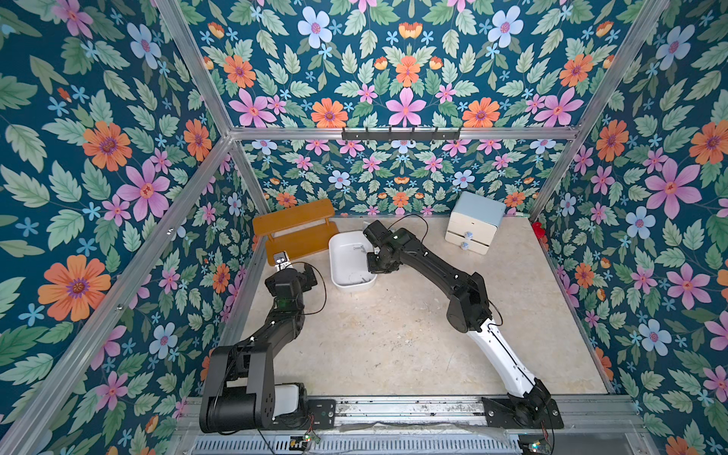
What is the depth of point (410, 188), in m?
1.156
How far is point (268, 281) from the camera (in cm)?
81.5
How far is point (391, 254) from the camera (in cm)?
73.8
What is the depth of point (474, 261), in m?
1.088
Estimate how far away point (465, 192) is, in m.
1.086
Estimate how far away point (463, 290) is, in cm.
66.6
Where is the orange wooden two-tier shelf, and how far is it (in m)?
(301, 230), 1.175 m
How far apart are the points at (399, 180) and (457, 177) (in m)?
0.233
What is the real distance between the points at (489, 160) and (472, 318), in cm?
66.6
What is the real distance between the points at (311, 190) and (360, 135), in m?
0.349
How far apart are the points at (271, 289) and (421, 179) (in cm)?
68.8
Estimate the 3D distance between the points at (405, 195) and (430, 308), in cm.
49.1
